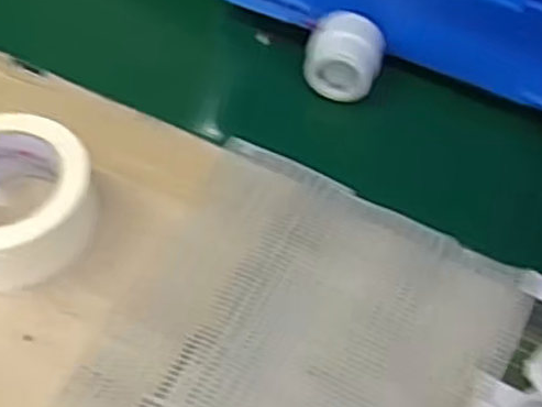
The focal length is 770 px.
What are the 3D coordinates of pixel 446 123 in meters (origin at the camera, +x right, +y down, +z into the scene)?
(0.146, -0.066, 0.631)

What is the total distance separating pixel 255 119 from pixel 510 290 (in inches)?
11.19

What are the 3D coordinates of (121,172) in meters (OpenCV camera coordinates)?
(-0.105, -0.022, 0.541)

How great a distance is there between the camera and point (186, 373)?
1.505 feet

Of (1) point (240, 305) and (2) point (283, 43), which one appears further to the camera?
(2) point (283, 43)

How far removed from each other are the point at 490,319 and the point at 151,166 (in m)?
0.253

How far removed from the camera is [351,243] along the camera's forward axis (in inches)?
20.30

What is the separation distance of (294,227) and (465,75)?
0.202 meters

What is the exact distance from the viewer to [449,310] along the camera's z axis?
48.6 cm

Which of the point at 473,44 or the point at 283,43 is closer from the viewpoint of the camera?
the point at 473,44

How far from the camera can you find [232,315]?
48.5 centimetres

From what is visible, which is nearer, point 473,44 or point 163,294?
point 163,294

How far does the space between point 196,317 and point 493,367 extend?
18.5 cm

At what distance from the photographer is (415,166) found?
63.2 cm

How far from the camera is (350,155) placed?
2.123 feet

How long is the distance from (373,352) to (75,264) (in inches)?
7.87

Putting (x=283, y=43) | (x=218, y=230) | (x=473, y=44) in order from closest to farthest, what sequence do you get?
(x=218, y=230)
(x=473, y=44)
(x=283, y=43)

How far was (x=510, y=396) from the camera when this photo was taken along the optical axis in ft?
1.466

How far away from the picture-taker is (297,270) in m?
0.504

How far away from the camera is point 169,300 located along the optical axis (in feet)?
1.604

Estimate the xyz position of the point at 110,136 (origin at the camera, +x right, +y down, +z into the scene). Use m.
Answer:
(-0.117, -0.048, 0.558)

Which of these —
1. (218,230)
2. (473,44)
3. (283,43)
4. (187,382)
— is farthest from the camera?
(283,43)

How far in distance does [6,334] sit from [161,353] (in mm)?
97
